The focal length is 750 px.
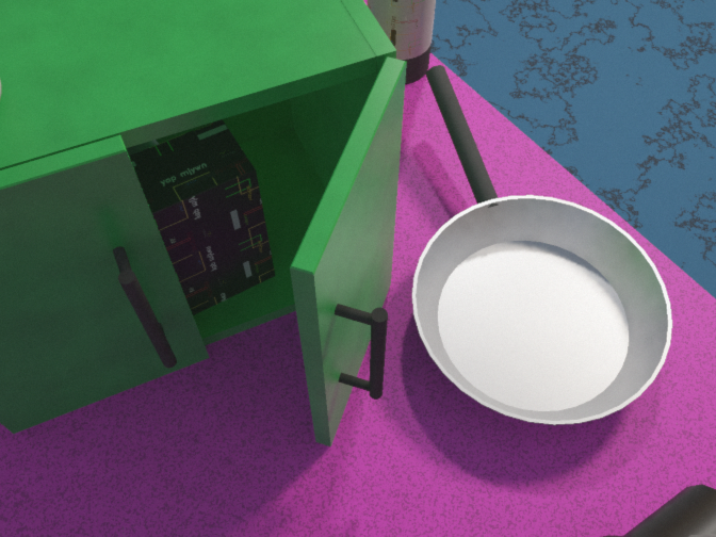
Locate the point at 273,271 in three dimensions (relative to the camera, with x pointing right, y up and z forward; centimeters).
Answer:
(-8.1, -0.3, 72.6)

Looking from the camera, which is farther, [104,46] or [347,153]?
[104,46]

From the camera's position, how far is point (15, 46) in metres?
0.50

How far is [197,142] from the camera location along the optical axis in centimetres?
61.1

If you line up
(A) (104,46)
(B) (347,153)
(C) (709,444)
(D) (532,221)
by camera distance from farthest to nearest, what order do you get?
(D) (532,221)
(C) (709,444)
(A) (104,46)
(B) (347,153)

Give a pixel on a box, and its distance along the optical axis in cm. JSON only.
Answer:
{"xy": [207, 213], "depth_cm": 60.7}

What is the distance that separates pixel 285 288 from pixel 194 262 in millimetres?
108

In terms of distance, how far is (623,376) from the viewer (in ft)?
2.23

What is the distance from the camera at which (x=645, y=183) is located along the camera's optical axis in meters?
1.68

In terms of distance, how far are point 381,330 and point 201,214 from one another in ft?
0.64

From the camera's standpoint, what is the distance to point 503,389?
68.4 cm

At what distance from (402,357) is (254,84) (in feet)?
1.04

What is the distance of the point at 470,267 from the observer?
75.2 centimetres

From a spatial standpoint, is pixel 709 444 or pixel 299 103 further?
pixel 299 103

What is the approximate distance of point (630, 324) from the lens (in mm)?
716

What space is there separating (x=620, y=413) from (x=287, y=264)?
345 millimetres

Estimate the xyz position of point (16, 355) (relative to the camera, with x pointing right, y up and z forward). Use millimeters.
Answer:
(-253, -64, 576)

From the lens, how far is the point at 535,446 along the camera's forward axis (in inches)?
25.97

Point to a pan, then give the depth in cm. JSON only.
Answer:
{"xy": [537, 298], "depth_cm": 73.3}
